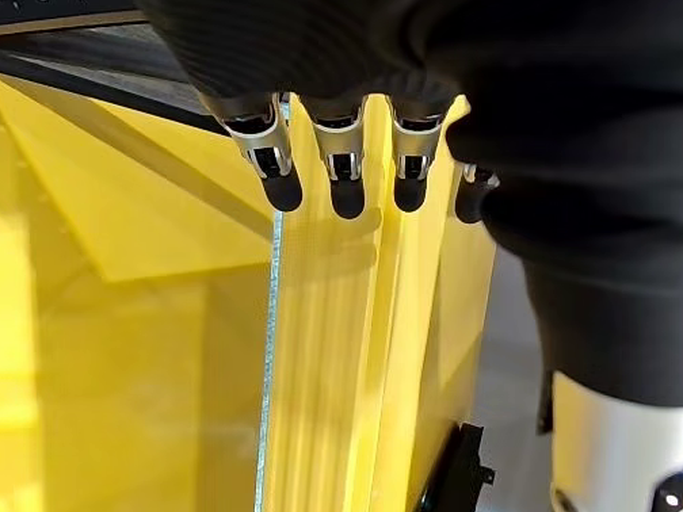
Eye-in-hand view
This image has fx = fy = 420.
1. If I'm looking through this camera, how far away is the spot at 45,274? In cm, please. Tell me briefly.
The spot at 45,274 is at a depth of 42.8 centimetres.
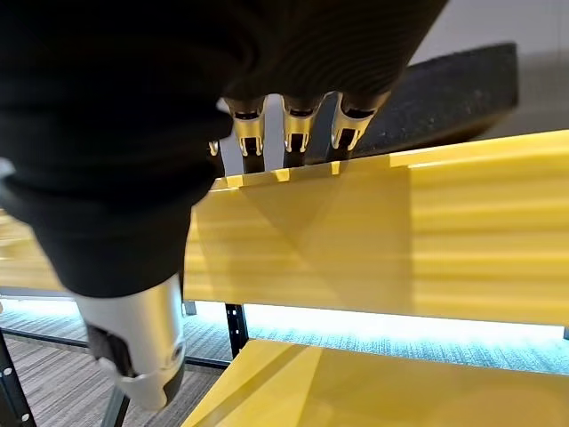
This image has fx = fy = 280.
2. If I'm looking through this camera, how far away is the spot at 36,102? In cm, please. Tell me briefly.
The spot at 36,102 is at a depth of 4.3 centimetres.
